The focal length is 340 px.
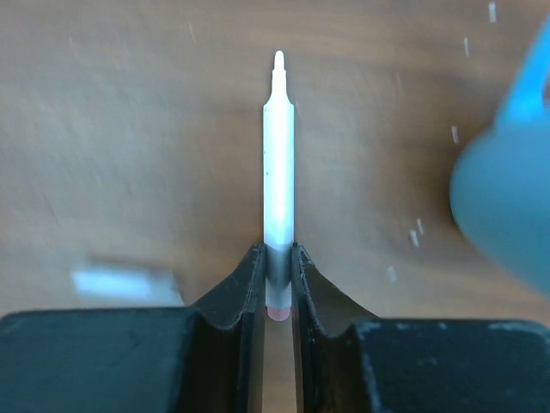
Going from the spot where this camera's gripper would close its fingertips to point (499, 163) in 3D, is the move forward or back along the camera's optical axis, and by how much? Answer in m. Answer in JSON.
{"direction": "back", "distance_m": 0.026}

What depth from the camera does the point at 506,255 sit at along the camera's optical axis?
11.9 centimetres

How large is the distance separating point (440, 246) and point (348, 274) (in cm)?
4.7

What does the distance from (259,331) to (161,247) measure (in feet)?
0.232

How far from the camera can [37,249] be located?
0.139 meters

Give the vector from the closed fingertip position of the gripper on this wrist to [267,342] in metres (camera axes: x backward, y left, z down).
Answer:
(-0.009, 0.005, 0.043)

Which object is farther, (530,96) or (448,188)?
(448,188)

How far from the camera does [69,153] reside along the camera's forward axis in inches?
5.31

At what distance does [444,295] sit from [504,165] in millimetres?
74

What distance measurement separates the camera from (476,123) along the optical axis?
0.155 metres

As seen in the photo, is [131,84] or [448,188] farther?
[448,188]

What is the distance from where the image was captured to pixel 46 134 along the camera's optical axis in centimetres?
13.3

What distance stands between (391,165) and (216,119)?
0.080 m

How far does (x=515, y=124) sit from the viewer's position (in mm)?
128

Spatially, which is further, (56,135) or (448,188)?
(448,188)

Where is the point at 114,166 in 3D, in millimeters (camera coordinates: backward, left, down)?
(-138, 69, -19)

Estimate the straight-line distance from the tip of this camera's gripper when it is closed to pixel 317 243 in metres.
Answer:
0.019

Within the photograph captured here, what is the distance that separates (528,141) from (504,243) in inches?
1.42

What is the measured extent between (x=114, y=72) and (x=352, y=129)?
10.0 centimetres

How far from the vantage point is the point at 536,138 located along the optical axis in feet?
0.366

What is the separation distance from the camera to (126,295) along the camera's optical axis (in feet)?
0.480

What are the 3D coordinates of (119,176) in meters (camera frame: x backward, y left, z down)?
(-0.139, 0.067, -0.014)

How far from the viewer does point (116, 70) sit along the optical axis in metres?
0.132

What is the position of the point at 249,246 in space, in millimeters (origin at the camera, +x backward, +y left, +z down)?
(-150, 14, 15)

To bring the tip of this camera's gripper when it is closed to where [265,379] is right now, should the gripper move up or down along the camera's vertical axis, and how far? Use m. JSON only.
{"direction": "down", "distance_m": 0.062}
